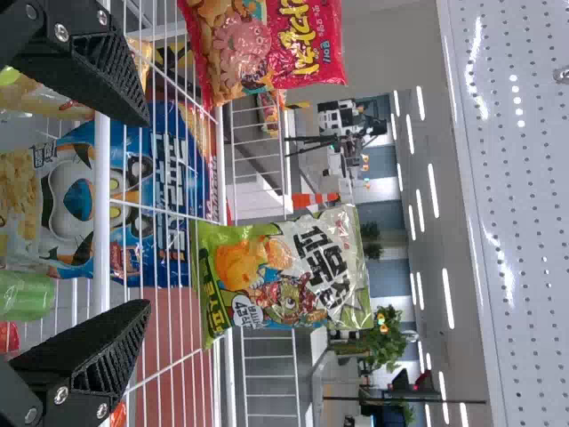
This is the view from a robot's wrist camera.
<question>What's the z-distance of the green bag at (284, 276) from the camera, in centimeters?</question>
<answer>43.2 centimeters</answer>
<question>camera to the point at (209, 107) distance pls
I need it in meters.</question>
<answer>0.517 meters</answer>
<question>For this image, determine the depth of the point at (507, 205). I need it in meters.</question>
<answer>0.440 meters</answer>
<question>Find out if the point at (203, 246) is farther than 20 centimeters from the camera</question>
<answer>Yes</answer>
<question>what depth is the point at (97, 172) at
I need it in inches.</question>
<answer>11.6 inches</answer>
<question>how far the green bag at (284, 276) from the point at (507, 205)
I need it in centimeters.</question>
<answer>29.4 centimeters</answer>
